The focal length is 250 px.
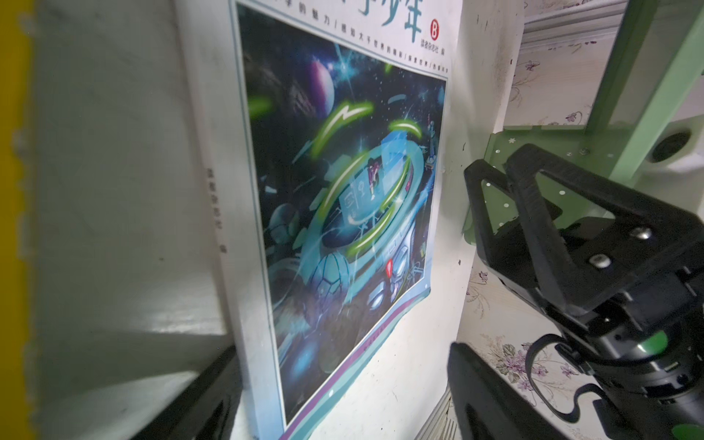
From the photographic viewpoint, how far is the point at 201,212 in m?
0.075

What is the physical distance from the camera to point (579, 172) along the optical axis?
0.129m

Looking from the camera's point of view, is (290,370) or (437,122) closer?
(290,370)

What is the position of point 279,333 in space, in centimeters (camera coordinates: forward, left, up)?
(10.7, 2.9, -4.7)

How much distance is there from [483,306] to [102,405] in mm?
633

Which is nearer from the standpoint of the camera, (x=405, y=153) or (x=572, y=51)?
(x=405, y=153)

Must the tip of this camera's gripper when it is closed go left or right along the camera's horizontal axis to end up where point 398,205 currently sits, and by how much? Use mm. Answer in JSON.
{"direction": "right", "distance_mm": 36}

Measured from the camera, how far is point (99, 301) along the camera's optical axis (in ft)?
0.199

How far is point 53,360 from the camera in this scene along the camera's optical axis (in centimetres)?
5.6

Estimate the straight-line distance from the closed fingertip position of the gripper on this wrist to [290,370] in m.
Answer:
0.037

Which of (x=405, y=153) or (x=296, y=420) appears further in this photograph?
(x=405, y=153)

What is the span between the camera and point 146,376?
0.071 m

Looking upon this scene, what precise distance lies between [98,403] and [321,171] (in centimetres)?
9.4

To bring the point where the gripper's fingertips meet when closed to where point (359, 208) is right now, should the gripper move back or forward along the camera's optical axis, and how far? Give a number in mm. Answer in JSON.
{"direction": "forward", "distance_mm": 40}

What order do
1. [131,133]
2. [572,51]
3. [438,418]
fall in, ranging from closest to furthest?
[131,133], [438,418], [572,51]

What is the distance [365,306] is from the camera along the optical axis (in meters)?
0.160

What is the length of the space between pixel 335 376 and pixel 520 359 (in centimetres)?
54.3

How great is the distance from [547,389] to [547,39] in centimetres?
68.4

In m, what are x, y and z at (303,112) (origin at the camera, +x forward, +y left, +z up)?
(0.095, 0.017, 0.037)

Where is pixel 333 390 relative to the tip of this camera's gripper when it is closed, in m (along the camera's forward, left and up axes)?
(0.053, 0.007, -0.046)

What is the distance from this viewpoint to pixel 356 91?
4.58 inches

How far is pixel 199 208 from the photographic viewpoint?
7.5 cm

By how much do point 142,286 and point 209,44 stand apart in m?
0.064

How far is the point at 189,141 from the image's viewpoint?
69 millimetres

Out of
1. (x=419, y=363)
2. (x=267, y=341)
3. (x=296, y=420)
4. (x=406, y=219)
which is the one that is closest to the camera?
(x=267, y=341)

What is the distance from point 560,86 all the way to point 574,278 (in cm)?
60.8

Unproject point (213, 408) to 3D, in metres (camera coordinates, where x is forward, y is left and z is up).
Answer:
(0.074, 0.040, -0.054)
